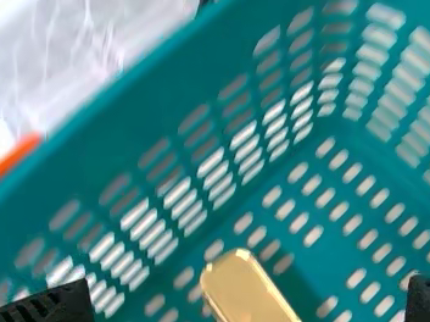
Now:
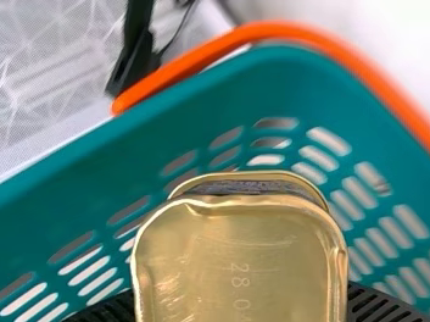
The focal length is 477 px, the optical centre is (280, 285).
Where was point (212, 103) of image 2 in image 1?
out of view
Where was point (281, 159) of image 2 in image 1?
[347, 45]
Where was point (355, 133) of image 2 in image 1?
[408, 1]
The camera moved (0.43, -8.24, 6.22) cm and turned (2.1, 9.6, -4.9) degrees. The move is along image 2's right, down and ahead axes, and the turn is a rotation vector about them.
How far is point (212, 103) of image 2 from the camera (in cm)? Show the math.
Match in image 1: out of view, so can't triangulate
Estimated depth ≈ 21.5 cm
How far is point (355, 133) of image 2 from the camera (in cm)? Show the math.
Match in image 1: (408, 1)
Lens distortion: small
Corrected for the turn = (408, 1) rotated by (-2.1, -9.6, 4.9) degrees = (345, 41)
Disparity in y = 41 − 133 = -92 px
Pixels from centre = 41 − 285 = -244 px
Depth = (focal length × move down − pixels from centre × move ahead) / disparity = (477 × (-8.24) − (-244) × 6.22) / (-92) = (-3930.48 − (-1517.68)) / (-92) = -2412.8 / (-92) = 26.2 cm
